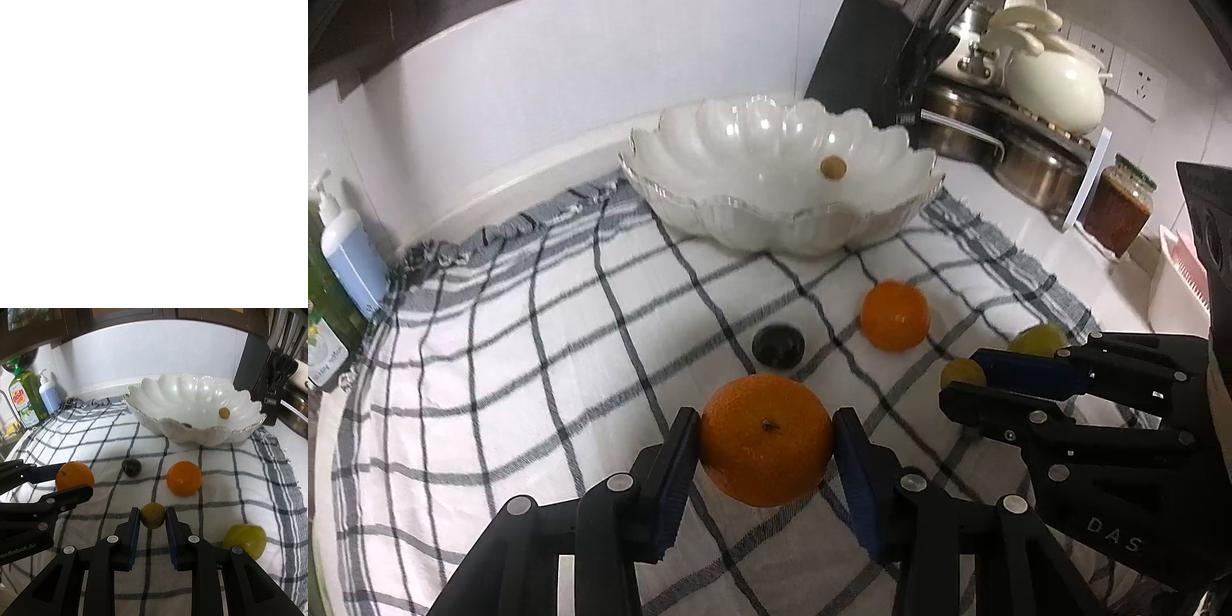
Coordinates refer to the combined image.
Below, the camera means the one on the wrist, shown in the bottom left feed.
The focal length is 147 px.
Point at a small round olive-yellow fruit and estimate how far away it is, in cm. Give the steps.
Pixel: (152, 515)
Endpoints: (153, 502), (153, 529)
Size in pixels = 529 - 502 = 27 px
Real size: about 2.3 cm
Depth = focal length * real size / size in pixels = 147 * 2.3 / 27 = 12.5 cm
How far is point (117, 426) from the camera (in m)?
0.306
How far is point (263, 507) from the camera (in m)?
0.159
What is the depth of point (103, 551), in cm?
6.7
